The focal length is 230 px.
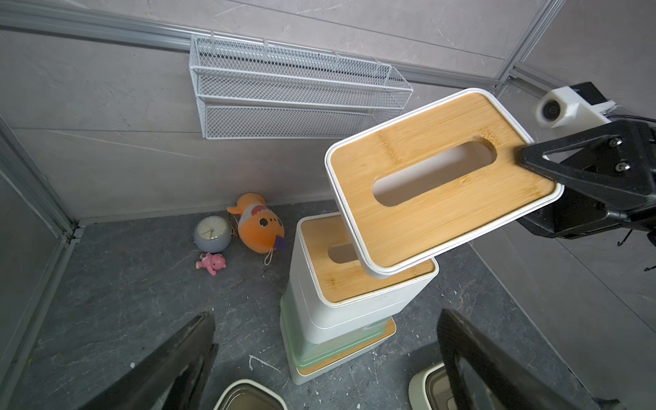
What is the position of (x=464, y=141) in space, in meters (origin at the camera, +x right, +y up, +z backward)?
(0.126, 0.047, -0.211)

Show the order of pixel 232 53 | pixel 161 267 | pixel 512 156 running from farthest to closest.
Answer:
1. pixel 161 267
2. pixel 232 53
3. pixel 512 156

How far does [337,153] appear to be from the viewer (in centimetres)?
22.0

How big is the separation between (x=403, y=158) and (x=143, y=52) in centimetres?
50.6

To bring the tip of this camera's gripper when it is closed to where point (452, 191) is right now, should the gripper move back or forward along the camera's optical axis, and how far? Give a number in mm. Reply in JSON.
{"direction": "forward", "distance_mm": 100}

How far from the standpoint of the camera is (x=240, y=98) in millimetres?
400

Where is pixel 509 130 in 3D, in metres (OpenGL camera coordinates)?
(0.166, 0.056, -0.209)

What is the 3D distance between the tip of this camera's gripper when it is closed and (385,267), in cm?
9.6

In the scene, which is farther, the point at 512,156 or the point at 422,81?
the point at 422,81

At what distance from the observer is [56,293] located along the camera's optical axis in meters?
0.460

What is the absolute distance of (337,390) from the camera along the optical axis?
1.491 feet

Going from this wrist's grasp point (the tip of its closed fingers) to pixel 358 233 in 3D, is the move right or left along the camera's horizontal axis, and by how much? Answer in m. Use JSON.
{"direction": "right", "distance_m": 0.026}

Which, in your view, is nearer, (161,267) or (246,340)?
(246,340)

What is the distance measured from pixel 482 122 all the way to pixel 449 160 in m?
0.045

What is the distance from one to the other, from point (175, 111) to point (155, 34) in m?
0.145

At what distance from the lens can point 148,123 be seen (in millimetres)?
503

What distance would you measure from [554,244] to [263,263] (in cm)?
81.6

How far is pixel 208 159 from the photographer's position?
0.604 metres

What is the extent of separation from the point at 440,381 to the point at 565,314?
1.616 feet

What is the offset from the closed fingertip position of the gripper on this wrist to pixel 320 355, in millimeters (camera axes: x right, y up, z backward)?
(-11, -201, -291)

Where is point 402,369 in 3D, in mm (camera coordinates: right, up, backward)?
(165, -355, -503)

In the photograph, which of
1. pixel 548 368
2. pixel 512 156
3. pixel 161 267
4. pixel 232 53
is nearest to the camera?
pixel 512 156

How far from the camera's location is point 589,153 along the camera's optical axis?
0.191 m

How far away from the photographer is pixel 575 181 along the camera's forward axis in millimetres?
178

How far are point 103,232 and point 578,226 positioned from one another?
33.69 inches

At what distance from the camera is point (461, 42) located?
612 millimetres

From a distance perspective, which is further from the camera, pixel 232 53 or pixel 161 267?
pixel 161 267
